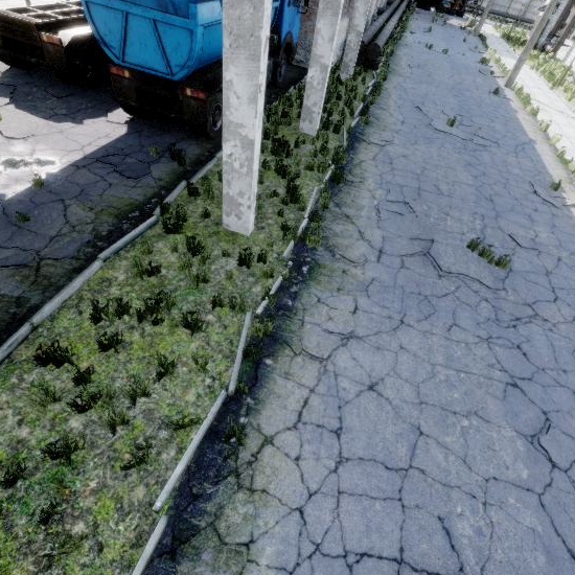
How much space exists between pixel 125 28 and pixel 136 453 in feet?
29.4

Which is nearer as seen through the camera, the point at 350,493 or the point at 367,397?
the point at 350,493

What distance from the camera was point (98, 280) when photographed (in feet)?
19.4

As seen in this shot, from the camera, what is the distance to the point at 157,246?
6681mm

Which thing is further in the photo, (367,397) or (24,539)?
(367,397)

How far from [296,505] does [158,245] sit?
16.7 ft

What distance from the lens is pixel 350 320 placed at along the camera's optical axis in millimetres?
5957

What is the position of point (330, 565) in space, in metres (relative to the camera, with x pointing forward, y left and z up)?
(3.71, -0.49, -3.04)

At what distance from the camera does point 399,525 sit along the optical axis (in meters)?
4.03

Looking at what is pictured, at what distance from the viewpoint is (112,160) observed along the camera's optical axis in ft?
27.6

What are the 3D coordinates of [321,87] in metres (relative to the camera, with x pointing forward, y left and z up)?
(10.22, -1.07, 6.22)

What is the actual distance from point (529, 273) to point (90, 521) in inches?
369

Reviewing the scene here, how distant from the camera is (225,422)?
4.59m

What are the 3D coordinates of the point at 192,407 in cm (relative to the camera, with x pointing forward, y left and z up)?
(468, 128, -163)

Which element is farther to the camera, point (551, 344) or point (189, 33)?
point (189, 33)

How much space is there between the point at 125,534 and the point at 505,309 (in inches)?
289

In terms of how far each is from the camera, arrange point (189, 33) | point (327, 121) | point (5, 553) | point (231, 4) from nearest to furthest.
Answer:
point (5, 553) < point (231, 4) < point (189, 33) < point (327, 121)

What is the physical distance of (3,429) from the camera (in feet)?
13.9

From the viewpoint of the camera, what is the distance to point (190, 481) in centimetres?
409

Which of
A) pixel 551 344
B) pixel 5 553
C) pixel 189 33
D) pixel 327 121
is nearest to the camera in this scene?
pixel 5 553

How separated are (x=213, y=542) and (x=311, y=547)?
1076 mm

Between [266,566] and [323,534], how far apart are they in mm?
699

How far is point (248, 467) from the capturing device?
426 cm
